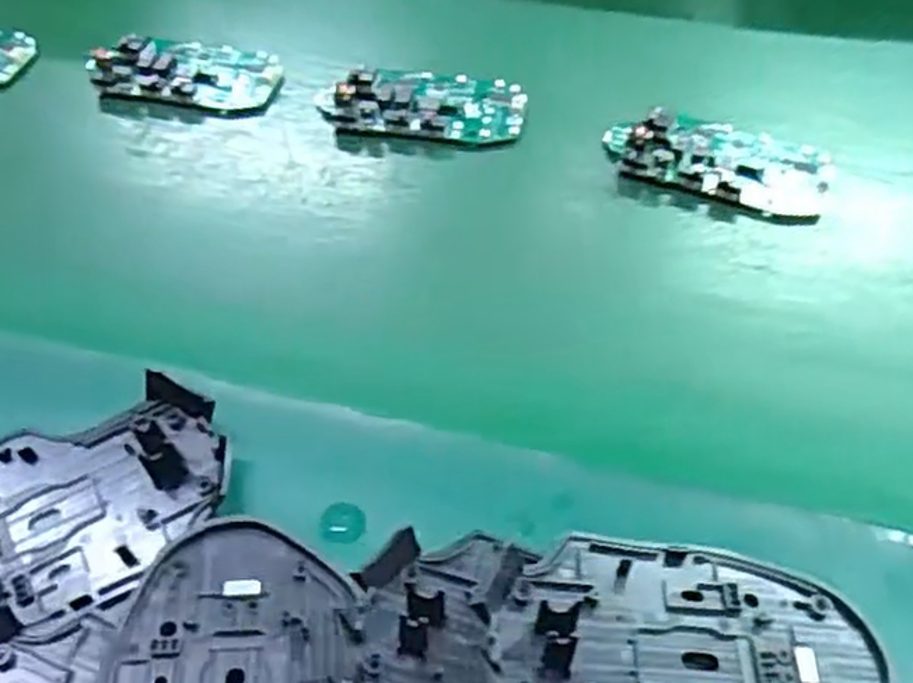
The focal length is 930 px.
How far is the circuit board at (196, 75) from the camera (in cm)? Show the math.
Edges: (86, 59), (280, 90)
Physical size ≈ 9.7 cm
Size in pixels = √((280 − 86)² + (90 − 59)²) = 196 px
Depth = focal length × physical size ÷ size in pixels = 930 × 9.7 ÷ 196 = 46.0 cm
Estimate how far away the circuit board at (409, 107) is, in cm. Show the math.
Edges: (318, 94), (526, 117)
Physical size ≈ 9.9 cm
Size in pixels = √((526 − 318)² + (117 − 94)²) = 209 px
Depth = focal length × physical size ÷ size in pixels = 930 × 9.9 ÷ 209 = 44.1 cm
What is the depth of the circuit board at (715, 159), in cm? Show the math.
Edges: (604, 132), (825, 193)
Physical size ≈ 10.1 cm
Size in pixels = √((825 − 604)² + (193 − 132)²) = 229 px
Depth = focal length × physical size ÷ size in pixels = 930 × 10.1 ÷ 229 = 41.0 cm
